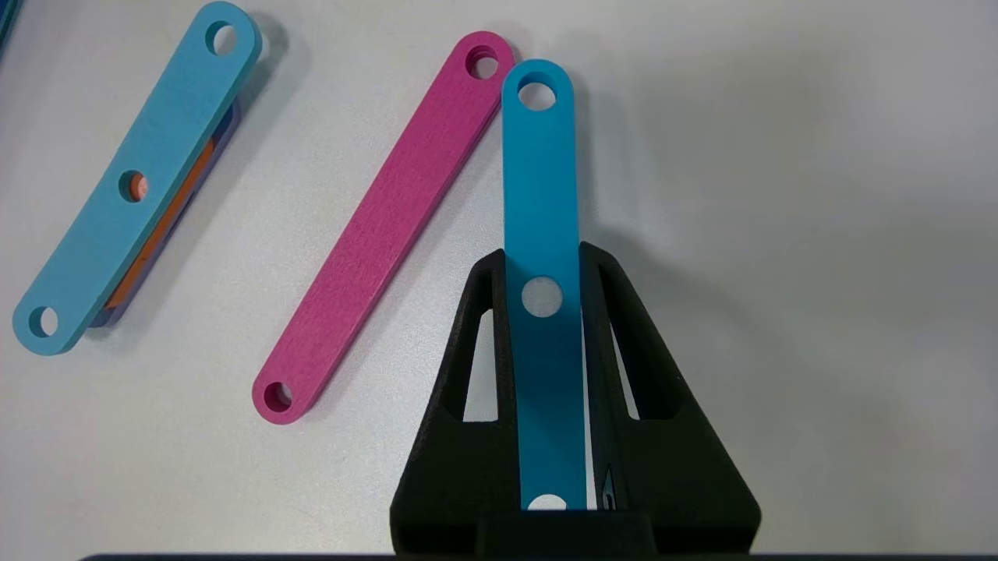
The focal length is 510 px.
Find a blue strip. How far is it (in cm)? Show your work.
Location: (539, 195)
Edges: (534, 60), (553, 493)
Span in the image = √((553 - 534)² + (493 - 60)²) = 433 px
Physical span ≈ 10.7 cm
Distance = focal length · physical span / span in the image = 510 · 10.7 / 433 = 12.6 cm
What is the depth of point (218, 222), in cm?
15.6
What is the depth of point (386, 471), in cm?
15.2
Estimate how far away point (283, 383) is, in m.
0.153
